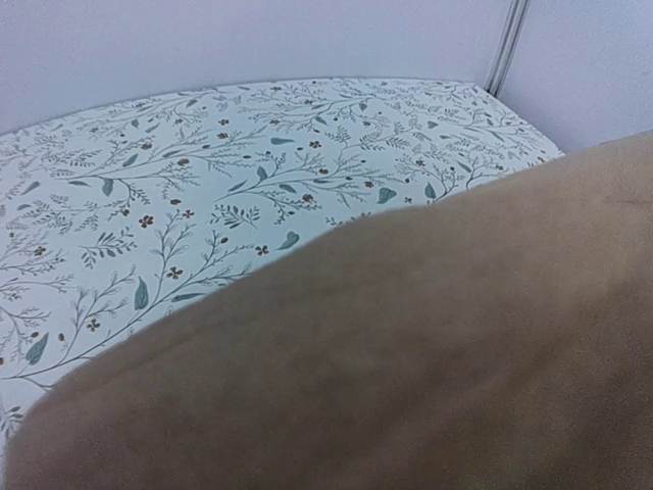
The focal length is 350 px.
Query: I'd like to know how much farther point (439, 117) is than point (409, 190) from where the camera is. Measure in millimetres. No need to be exact.
Result: 154 mm
Query: Would you say point (77, 243) or point (223, 142) is farther from the camera?
Result: Point (223, 142)
Query: For this image, determine the depth of point (285, 193). Measure in millimetres. No need to be exact.
Result: 376 mm
Query: What's the depth of point (58, 58) in this frame (millimetres)? No need to be exact.
Result: 404 mm
